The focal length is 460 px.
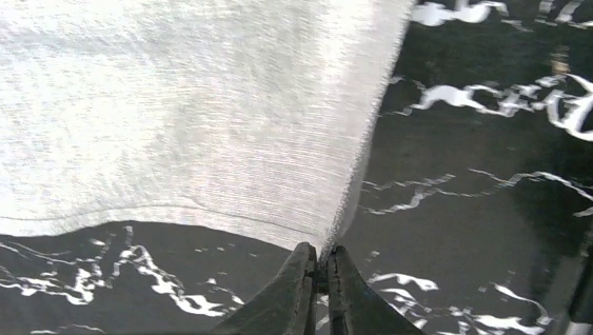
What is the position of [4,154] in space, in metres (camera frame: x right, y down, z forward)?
(-0.141, -0.006, 0.230)

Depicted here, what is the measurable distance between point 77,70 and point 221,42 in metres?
0.066

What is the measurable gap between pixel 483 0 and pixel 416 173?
77 millimetres

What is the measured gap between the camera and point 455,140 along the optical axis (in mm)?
197

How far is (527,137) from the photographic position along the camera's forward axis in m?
0.192

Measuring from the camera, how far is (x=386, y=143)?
0.202m

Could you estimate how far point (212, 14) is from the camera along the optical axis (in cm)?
18.6

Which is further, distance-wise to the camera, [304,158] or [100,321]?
[100,321]

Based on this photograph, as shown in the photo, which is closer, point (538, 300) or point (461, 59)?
point (461, 59)

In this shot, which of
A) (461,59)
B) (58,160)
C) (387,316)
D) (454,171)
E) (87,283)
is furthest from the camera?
(87,283)

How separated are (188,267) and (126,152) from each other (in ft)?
0.238

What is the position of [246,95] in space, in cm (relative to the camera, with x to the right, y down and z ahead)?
(-2.1, -3.1, 20.0)

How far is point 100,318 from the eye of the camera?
282 millimetres

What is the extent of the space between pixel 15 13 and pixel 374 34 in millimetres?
146

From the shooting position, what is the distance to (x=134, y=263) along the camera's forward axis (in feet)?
0.841

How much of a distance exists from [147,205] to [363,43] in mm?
133

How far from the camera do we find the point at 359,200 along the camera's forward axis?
218 mm

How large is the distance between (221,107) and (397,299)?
0.139 m

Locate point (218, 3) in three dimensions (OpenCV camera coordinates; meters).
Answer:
(-0.030, -0.063, 0.183)

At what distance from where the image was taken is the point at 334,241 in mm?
231

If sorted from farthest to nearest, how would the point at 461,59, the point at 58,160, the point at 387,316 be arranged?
the point at 58,160 > the point at 461,59 > the point at 387,316

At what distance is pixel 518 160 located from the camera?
197 mm
